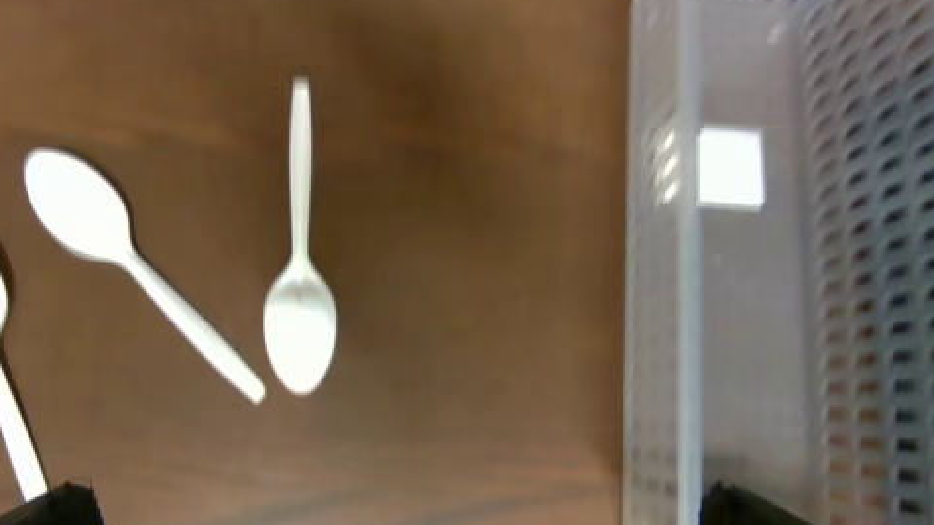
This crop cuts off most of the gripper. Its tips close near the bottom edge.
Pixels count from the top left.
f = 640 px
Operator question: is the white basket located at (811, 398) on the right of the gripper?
yes
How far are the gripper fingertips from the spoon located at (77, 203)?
30.2 centimetres
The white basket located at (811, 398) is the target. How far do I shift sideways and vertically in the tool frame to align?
right by 22.4 centimetres, down by 12.7 centimetres
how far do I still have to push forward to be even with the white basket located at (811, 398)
21.1 centimetres
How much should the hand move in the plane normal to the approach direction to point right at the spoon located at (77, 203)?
left by 16.6 centimetres, down by 3.2 centimetres
